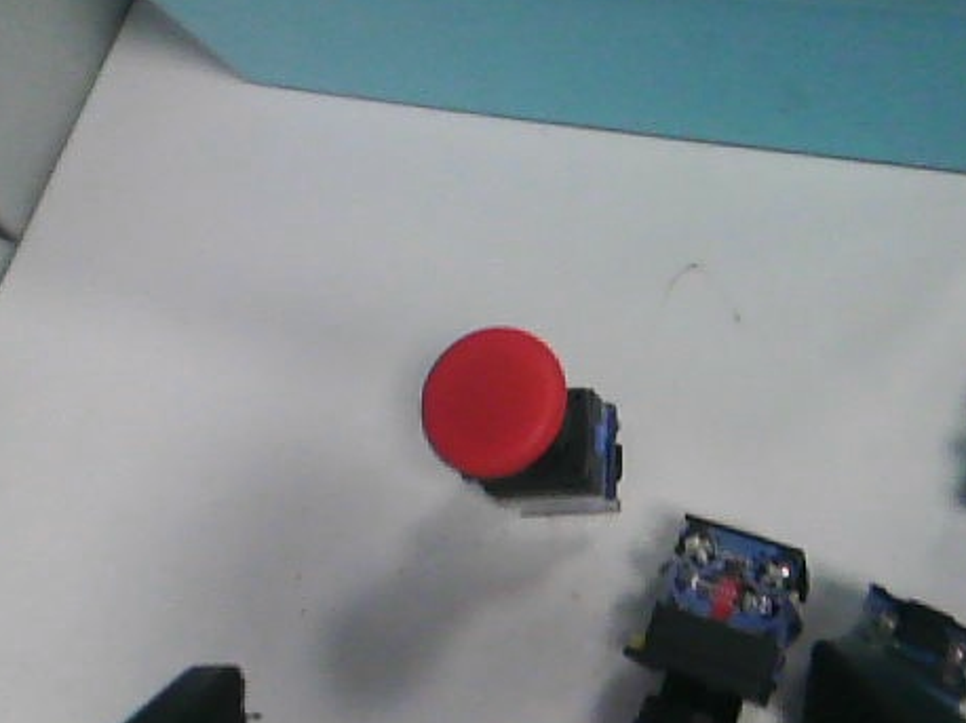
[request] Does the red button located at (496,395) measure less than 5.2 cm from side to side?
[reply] yes
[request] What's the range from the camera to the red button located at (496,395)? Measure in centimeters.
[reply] ~25 cm
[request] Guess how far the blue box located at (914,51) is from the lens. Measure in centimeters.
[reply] ~24 cm
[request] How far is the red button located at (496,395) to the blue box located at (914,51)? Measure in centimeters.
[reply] ~13 cm
